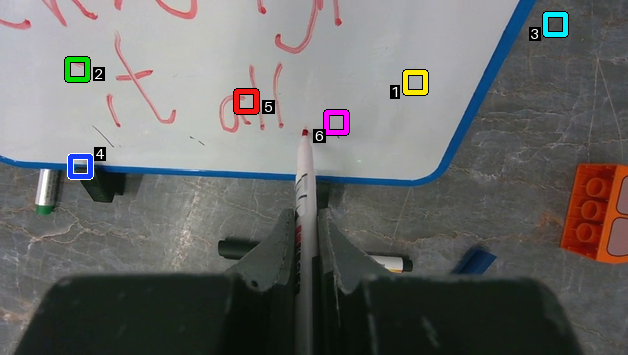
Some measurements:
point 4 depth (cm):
20.9
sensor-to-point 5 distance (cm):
16.7
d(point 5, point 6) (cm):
4.9
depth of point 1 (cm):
15.2
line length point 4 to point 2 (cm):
7.8
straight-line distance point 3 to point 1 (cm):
15.8
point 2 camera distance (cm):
15.8
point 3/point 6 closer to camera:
point 6
